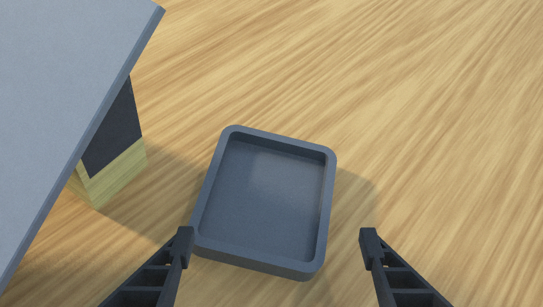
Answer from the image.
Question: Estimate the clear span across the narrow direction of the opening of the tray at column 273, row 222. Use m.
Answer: 0.05 metres.

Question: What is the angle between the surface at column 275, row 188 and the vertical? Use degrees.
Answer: 90°.

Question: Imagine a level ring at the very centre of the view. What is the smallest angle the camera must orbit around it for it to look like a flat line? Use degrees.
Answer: 54°.

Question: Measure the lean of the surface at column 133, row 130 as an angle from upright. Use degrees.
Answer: 0°.

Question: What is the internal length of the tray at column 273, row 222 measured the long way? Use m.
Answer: 0.06 metres.

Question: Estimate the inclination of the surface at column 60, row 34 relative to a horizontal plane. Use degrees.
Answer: 38°.

